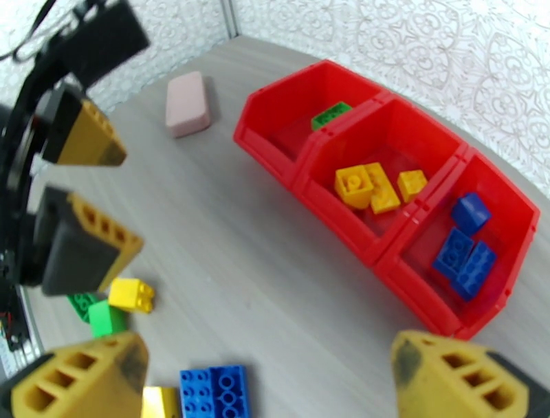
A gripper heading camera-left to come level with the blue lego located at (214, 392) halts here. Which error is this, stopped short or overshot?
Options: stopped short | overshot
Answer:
stopped short
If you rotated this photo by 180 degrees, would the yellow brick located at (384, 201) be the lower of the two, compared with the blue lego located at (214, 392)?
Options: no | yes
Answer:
yes
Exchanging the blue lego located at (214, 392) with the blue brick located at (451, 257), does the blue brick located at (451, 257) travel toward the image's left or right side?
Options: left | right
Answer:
left
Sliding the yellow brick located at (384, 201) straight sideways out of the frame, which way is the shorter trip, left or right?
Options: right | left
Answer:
right
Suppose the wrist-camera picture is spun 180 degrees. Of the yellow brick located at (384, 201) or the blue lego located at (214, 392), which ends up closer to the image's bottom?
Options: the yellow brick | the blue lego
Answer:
the yellow brick
